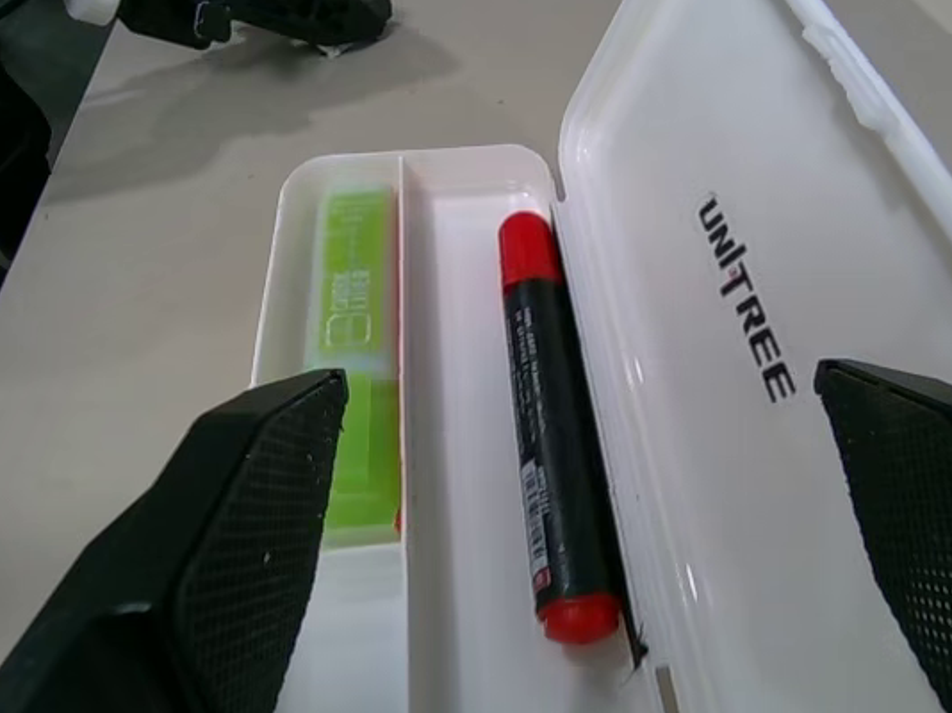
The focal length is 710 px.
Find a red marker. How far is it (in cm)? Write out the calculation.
Pixel: (548, 437)
Endpoints: (518, 432), (592, 422)
Size in pixels = sqrt((592 - 518)^2 + (432 - 422)^2) = 75 px
Physical size ≈ 1.8 cm
Distance from the camera = focal length * physical size / size in pixels = 710 * 1.8 / 75 = 17.0 cm
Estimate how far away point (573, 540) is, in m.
0.154
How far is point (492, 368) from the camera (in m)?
0.215
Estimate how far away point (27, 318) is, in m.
0.220
